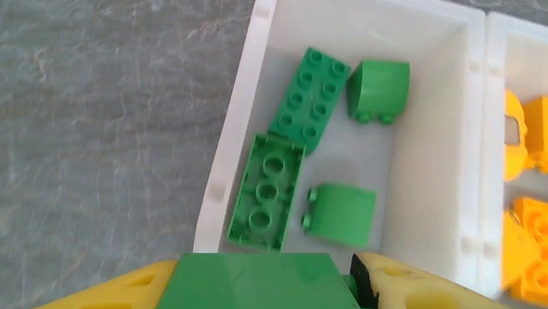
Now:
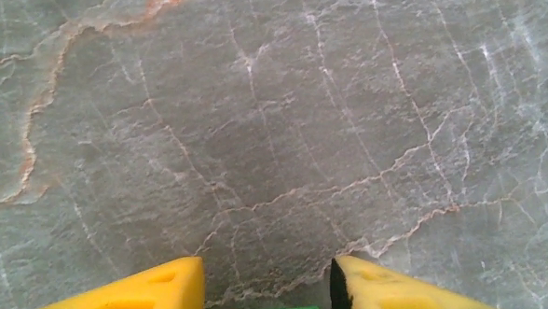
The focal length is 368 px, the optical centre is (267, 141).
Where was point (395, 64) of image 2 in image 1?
out of view
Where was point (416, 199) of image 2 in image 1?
out of view
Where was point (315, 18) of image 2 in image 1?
out of view
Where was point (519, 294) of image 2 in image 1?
out of view
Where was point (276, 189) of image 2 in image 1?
out of view
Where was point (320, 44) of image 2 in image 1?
out of view
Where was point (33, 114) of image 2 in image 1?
out of view
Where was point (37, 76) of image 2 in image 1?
out of view
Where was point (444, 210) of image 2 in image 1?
out of view
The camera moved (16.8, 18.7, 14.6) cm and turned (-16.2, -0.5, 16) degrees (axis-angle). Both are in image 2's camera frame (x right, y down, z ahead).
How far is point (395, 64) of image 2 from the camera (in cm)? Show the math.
Same point in image 1: out of view, so can't triangulate
Depth ≈ 10.1 cm
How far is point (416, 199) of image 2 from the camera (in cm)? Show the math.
Same point in image 1: out of view, so can't triangulate
Depth ≈ 10.1 cm
